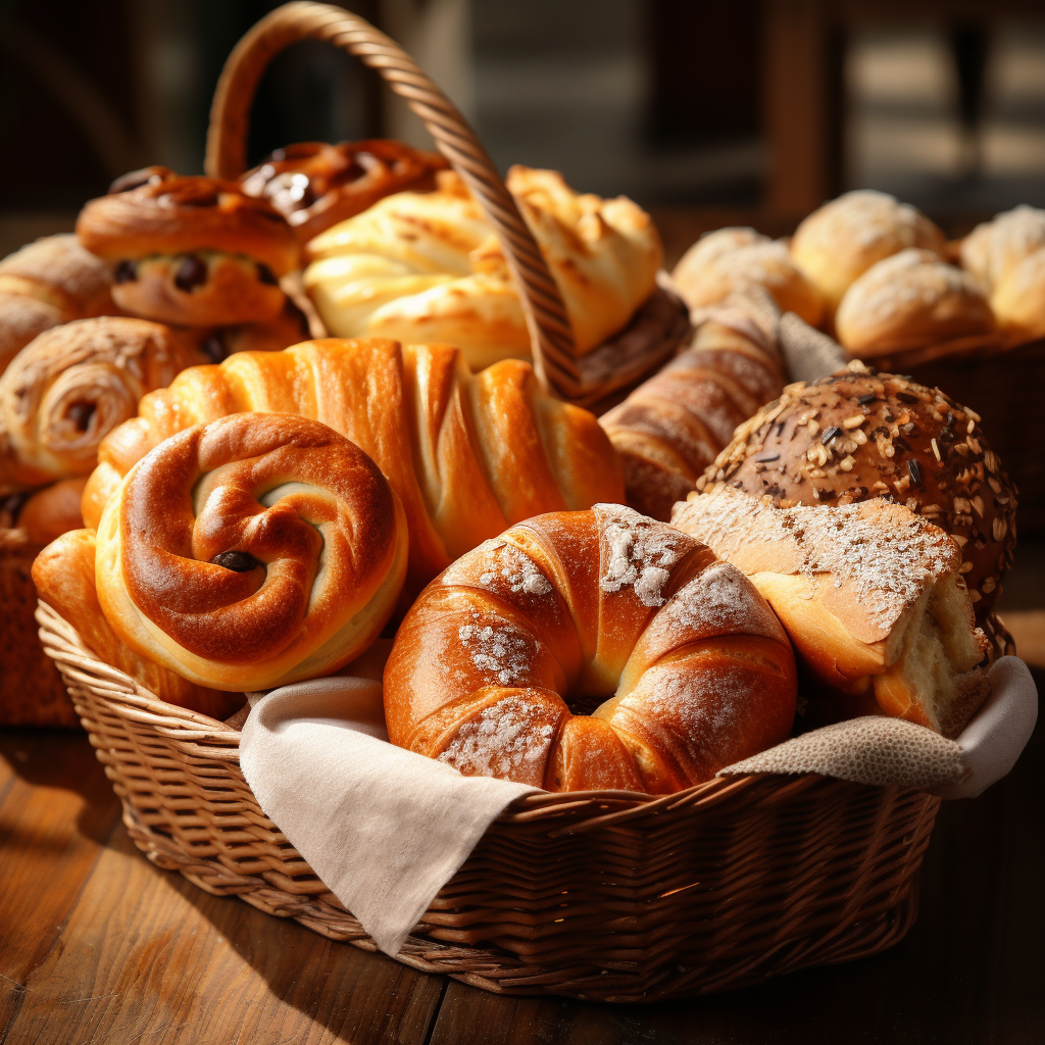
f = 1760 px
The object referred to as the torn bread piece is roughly five inches long.
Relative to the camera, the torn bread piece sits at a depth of twenty-three inches.
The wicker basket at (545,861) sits twenty-two inches from the camera.
